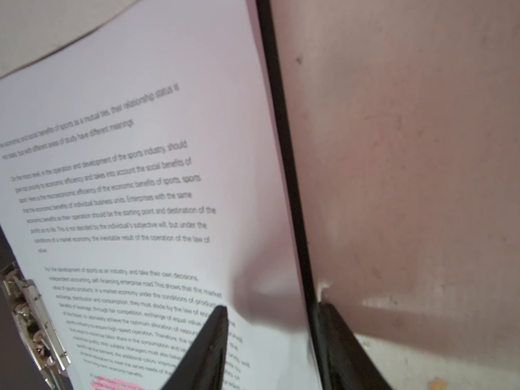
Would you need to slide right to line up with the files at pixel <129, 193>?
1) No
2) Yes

1) No

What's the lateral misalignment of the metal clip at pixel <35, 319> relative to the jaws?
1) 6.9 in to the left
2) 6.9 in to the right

1) 6.9 in to the left

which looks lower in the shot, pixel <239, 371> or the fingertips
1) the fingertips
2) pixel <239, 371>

2) pixel <239, 371>

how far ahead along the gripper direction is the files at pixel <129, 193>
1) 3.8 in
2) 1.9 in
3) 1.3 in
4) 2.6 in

3) 1.3 in

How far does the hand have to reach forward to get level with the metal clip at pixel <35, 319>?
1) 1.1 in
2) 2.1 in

2) 2.1 in

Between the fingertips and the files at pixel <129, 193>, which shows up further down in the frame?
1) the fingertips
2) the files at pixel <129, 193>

1) the fingertips

